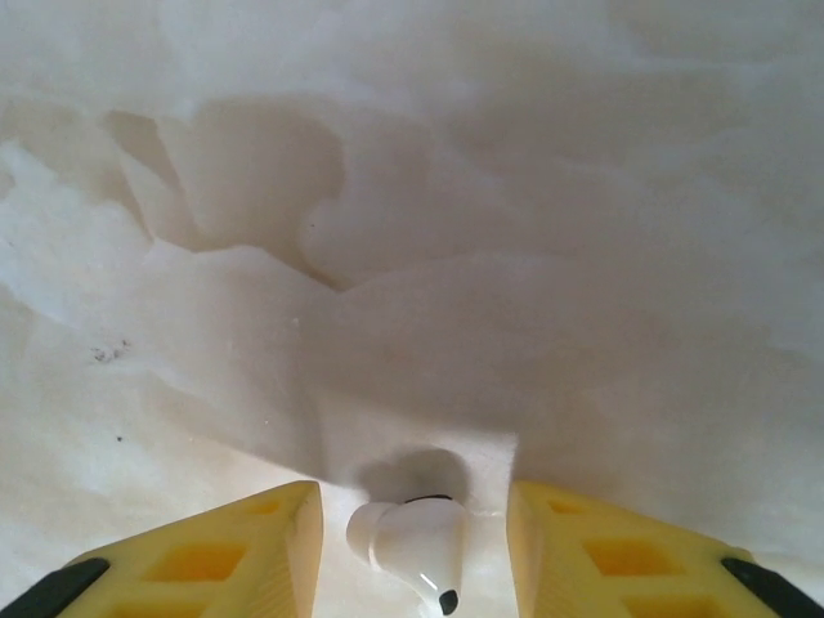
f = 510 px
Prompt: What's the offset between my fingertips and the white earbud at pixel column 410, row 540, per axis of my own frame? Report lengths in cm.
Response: Left: 0.1 centimetres, down: 0.1 centimetres, back: 0.7 centimetres.

